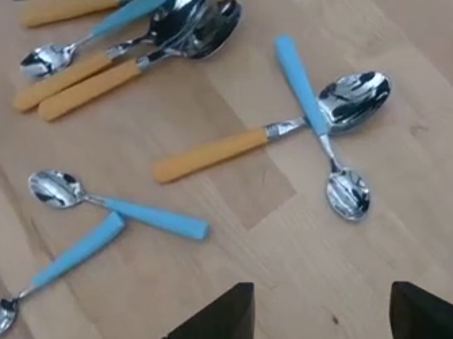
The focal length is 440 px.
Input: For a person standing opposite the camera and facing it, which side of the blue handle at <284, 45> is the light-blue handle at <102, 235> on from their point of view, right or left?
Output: Right
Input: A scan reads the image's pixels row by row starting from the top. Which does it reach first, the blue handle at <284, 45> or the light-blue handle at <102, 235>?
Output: The blue handle
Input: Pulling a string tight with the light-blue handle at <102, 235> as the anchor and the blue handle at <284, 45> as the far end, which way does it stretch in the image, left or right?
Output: Right
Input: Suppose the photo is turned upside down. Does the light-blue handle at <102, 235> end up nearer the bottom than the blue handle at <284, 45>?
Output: No
